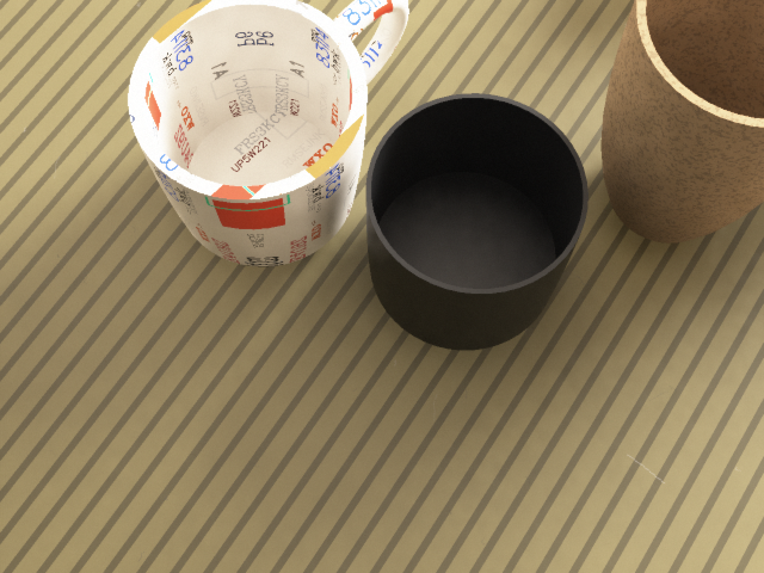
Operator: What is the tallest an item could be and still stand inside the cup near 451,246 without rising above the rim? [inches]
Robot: 2.2 in
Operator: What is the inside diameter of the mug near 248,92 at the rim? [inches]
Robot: 2.8 in
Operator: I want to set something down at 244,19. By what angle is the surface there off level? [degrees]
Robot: 89 degrees
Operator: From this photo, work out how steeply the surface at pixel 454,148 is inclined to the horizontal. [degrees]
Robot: 89 degrees
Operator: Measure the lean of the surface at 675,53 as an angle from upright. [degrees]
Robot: 7 degrees
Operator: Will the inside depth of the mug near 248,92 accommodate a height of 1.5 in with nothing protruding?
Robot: Yes
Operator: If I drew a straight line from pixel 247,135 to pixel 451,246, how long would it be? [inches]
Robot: 3.8 in
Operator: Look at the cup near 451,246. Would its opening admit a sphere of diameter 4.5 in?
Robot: No
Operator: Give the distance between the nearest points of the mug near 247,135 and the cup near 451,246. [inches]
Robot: 0.3 in
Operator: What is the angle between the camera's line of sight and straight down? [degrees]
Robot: 21 degrees
